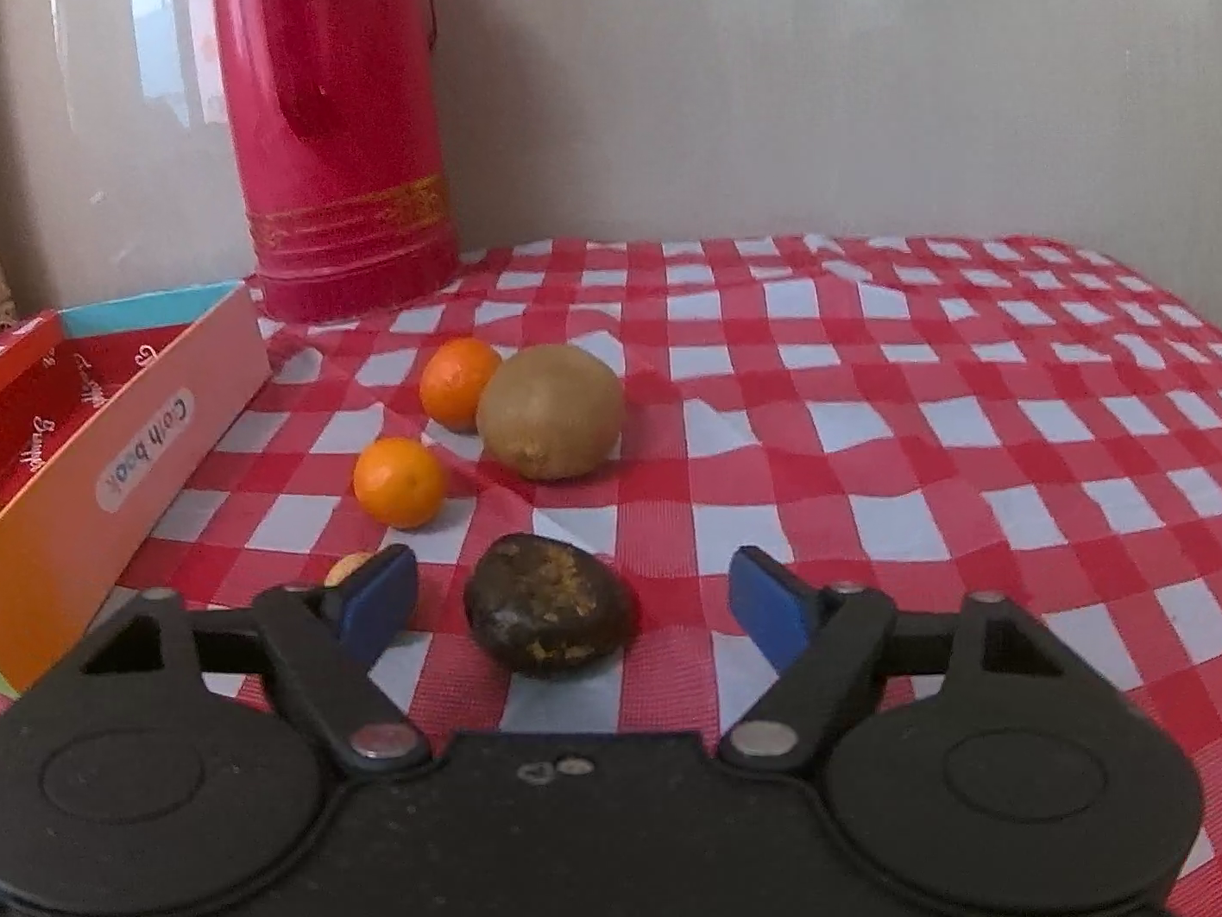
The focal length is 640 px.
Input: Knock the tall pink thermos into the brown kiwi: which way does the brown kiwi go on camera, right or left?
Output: right
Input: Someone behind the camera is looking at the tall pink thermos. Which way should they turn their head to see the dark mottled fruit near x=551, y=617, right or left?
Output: right
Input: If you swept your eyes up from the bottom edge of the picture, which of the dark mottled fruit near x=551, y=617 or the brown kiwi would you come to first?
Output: the dark mottled fruit
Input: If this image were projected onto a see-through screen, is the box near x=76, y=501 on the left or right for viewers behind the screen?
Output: right
